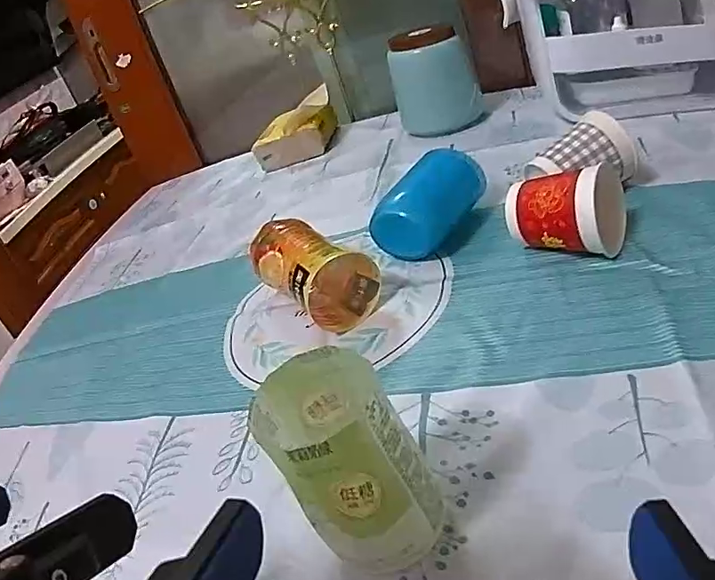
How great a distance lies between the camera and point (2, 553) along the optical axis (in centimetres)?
10.4

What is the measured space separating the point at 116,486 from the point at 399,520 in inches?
10.03

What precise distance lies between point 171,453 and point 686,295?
382 millimetres

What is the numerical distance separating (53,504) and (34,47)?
2.425m

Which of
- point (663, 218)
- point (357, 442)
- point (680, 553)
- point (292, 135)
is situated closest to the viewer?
point (680, 553)

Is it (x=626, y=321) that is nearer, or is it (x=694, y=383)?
(x=694, y=383)

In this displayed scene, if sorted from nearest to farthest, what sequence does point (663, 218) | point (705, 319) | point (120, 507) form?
1. point (120, 507)
2. point (705, 319)
3. point (663, 218)

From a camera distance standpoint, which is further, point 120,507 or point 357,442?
point 357,442

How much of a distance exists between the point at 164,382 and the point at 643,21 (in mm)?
628

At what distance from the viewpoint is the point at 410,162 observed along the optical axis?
63.4 cm

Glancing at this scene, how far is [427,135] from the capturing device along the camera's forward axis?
0.692 metres

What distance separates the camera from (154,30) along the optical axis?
0.841 m

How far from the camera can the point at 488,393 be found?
0.316 meters

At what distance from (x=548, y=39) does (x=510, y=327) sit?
363mm

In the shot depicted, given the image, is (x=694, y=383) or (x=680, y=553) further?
(x=694, y=383)

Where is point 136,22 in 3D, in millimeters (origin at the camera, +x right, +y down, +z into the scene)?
(-402, -475, 823)

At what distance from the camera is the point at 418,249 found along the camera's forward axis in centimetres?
43.9

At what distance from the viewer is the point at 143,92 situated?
91.0 cm

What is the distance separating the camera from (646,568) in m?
0.095

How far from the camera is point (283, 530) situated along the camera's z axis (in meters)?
0.286

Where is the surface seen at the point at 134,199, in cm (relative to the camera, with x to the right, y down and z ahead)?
(-85.2, -35.7, 193.6)

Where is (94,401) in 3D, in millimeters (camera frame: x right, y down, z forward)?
(-255, 98, 470)

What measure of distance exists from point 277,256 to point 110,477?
0.722ft
